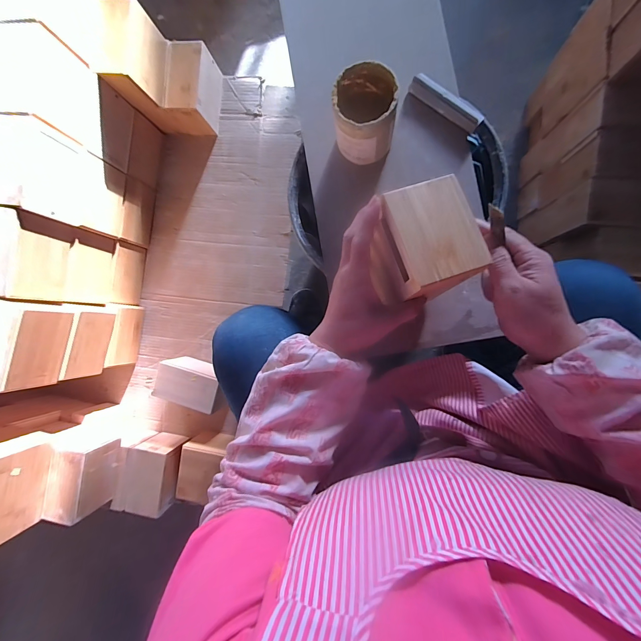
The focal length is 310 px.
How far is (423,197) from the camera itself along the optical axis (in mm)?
304

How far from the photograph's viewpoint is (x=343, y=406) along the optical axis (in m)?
0.36

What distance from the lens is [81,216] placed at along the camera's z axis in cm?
61.4

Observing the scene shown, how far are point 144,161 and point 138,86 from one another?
0.508 feet

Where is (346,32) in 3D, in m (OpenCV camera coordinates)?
(0.039, -0.435, 0.472)

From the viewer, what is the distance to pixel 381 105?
428 millimetres

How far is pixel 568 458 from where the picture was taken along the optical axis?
35.4 cm

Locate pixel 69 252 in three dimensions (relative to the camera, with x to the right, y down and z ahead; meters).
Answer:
(-0.485, -0.130, 0.603)

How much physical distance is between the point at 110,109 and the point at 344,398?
0.74 metres

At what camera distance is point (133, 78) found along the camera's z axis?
61.3 centimetres

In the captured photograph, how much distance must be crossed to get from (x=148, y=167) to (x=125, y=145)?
3.09 inches

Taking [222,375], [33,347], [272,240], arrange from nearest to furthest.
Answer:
[222,375] → [33,347] → [272,240]

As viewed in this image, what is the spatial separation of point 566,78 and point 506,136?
0.640ft

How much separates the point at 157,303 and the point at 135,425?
312 millimetres

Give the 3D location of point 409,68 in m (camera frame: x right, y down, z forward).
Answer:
(0.130, -0.370, 0.459)

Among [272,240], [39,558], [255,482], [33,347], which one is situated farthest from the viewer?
[39,558]

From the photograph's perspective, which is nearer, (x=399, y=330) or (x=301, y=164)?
(x=399, y=330)

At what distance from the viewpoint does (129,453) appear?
70.0 centimetres

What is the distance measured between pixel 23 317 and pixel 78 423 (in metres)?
0.32

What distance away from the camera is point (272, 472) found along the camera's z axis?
0.33m

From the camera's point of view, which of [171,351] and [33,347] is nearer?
[33,347]

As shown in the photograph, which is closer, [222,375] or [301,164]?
[222,375]

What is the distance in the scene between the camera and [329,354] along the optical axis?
33.2cm
